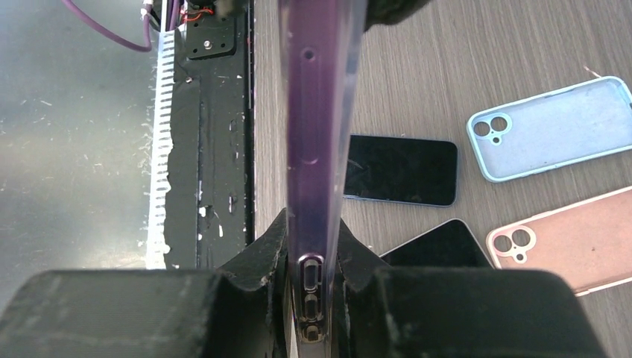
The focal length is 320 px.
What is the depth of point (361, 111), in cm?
37.2
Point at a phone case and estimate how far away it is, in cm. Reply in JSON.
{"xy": [565, 127], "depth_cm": 32.2}
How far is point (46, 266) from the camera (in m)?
0.410
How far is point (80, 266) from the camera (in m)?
0.400
